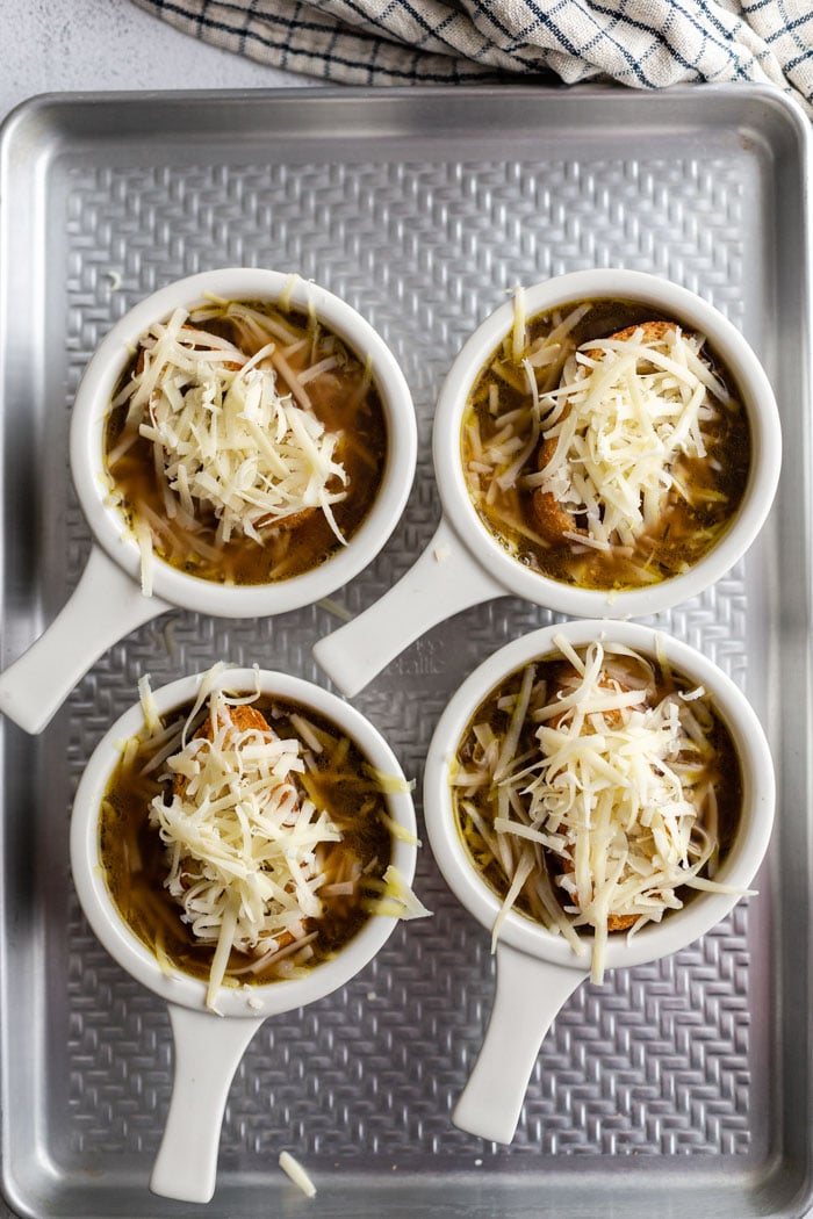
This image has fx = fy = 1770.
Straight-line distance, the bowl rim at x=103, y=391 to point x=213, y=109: 136 mm.
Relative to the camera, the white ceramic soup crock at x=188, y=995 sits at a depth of 625 mm.
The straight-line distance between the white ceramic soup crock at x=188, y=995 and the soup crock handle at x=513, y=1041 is 116 mm.
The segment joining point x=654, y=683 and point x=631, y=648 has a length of 17 mm.
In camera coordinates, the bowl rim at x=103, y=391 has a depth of 629 mm.
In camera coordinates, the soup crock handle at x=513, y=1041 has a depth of 615 mm.
